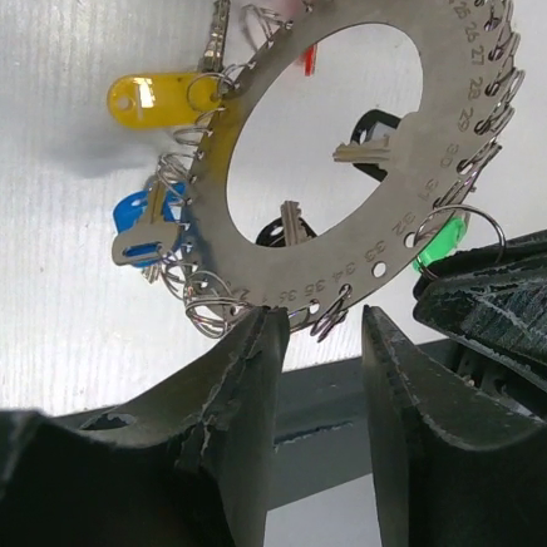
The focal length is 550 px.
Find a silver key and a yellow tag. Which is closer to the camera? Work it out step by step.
Silver key: at (153, 232), depth ≈ 19.8 cm
Yellow tag: at (153, 100), depth ≈ 23.2 cm
Comparison: 19.8 < 23.2
Closer to the camera: silver key
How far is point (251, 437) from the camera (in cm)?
9.1
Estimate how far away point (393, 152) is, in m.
0.160
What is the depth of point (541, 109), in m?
0.398
